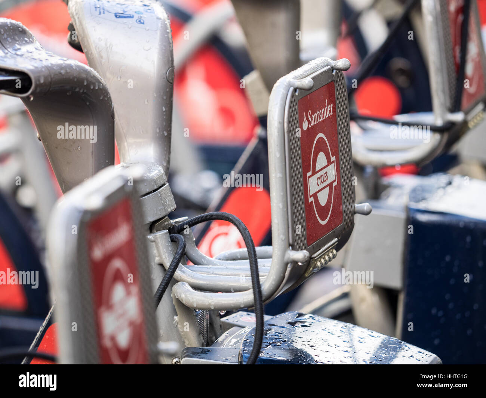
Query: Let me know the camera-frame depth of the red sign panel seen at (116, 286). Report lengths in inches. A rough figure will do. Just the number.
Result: 39
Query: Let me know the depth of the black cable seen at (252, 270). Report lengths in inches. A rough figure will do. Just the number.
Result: 49
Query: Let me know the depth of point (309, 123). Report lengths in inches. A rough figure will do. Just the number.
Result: 50
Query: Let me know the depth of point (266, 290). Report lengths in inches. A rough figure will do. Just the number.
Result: 49
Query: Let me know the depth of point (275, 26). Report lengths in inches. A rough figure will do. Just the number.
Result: 73
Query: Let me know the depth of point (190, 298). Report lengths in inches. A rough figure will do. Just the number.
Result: 52
